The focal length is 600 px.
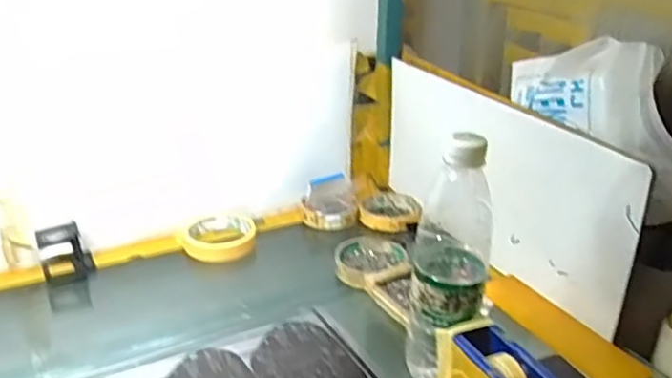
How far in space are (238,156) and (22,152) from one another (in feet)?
0.96

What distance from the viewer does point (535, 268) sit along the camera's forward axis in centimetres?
67.0

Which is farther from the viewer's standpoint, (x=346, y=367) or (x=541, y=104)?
(x=541, y=104)

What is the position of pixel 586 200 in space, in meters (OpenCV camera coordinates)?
(0.247, 0.012, 0.588)

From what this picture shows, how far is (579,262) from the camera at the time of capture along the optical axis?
24.14 inches

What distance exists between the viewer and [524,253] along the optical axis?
68.3cm

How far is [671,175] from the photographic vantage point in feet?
1.78

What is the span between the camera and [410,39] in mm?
1029

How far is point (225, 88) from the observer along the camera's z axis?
0.90 metres

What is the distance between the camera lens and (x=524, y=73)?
2.264 feet

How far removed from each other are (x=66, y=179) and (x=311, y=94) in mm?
366

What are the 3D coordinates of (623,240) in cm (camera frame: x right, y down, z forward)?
(26.8, 4.8, 55.6)

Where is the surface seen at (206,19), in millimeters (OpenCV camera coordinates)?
(-189, -248, 883)

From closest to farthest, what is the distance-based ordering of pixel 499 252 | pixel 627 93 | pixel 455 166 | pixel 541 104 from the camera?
pixel 455 166 < pixel 627 93 < pixel 541 104 < pixel 499 252

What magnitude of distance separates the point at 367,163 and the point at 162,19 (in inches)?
14.57

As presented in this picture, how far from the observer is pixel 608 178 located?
1.820 feet

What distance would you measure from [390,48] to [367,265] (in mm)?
324

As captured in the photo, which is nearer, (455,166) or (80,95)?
(455,166)

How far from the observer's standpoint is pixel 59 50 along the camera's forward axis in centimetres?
83.6

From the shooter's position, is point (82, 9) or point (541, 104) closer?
point (541, 104)

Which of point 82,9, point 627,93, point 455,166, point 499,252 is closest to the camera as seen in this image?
point 455,166

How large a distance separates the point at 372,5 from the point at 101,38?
15.23 inches

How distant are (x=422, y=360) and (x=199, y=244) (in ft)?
1.15
